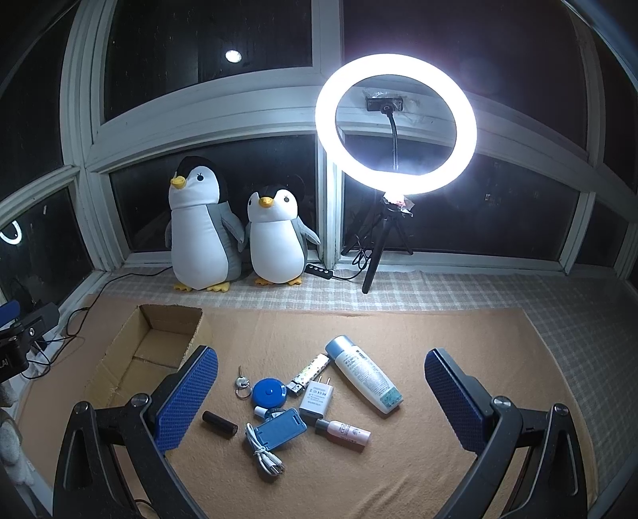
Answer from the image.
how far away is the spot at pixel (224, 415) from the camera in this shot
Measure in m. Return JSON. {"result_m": 0.294}
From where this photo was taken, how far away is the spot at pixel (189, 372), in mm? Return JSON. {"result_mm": 82}
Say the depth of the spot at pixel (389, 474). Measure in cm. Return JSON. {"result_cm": 22.5}
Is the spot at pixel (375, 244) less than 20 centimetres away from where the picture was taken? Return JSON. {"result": false}
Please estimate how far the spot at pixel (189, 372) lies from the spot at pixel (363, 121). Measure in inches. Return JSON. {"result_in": 18.8}
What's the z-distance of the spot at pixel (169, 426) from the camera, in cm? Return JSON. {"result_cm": 6.1}
